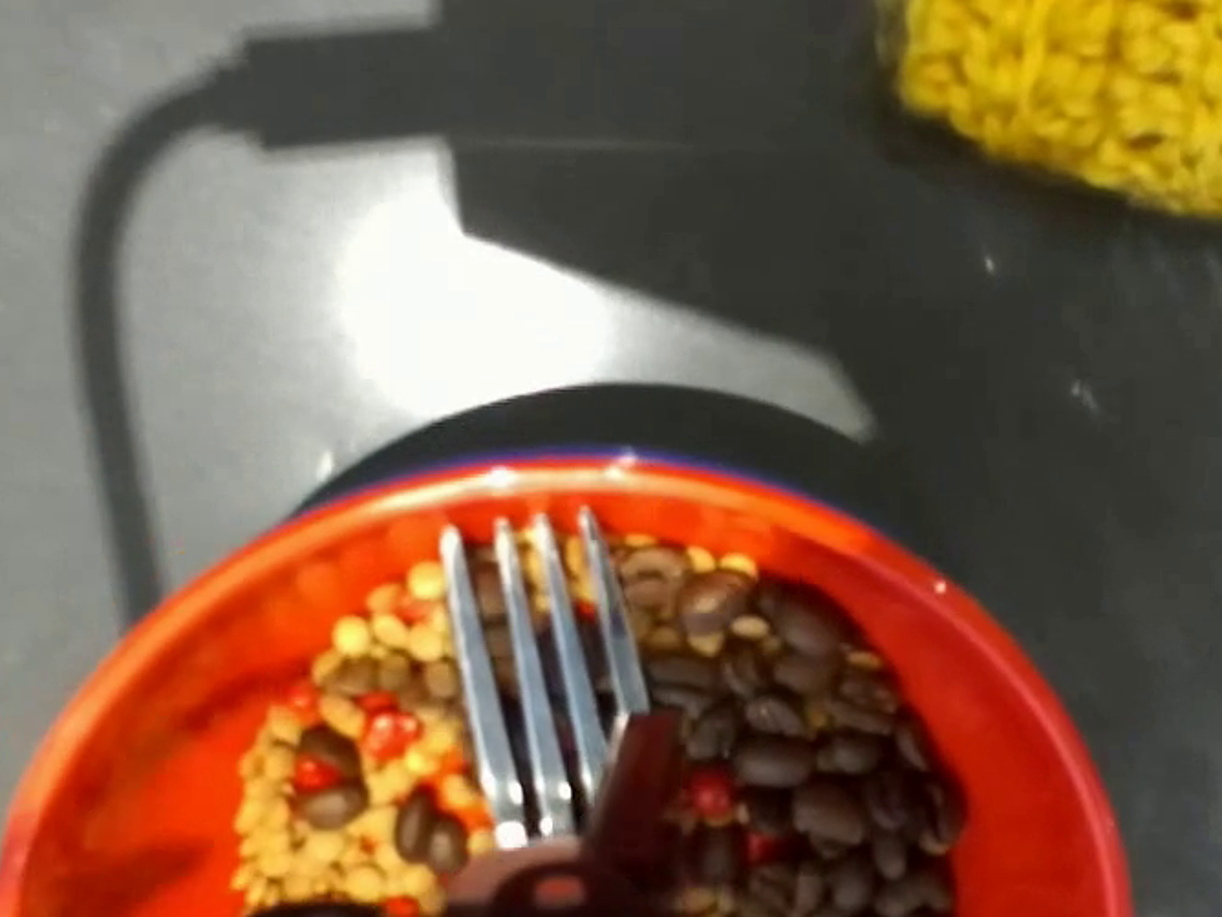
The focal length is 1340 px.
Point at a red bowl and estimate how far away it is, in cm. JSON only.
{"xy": [112, 905], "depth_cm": 17.6}
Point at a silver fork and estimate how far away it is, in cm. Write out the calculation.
Location: (544, 789)
Opposite edges: (461, 691), (637, 660)
Size in the image = sqrt((637 - 461)**2 + (691 - 660)**2) = 179 px
Physical size ~ 2.5 cm
Depth = focal length * physical size / size in the image = 1340 * 2.5 / 179 = 18.7 cm
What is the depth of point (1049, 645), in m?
0.218
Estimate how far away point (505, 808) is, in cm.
19.3
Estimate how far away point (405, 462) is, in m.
0.198
